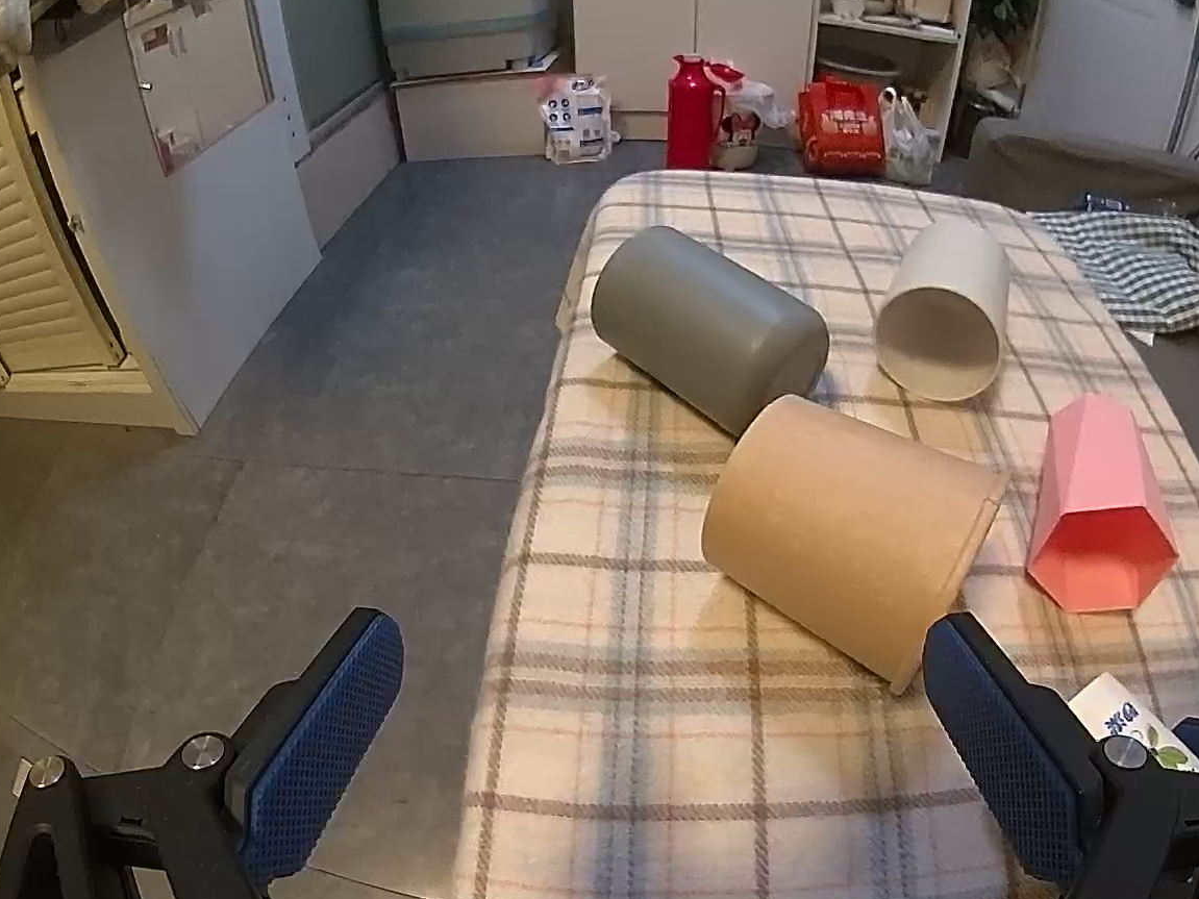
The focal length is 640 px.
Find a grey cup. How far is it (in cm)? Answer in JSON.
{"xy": [706, 326], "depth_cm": 27.6}
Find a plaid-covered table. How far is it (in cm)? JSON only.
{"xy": [738, 815], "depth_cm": 18.9}
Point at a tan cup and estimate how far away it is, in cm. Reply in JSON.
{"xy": [850, 535], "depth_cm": 18.8}
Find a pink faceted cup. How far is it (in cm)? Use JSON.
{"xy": [1101, 513], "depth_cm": 20.6}
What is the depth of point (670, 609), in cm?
24.6
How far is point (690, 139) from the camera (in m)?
1.546
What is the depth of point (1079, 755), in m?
0.063
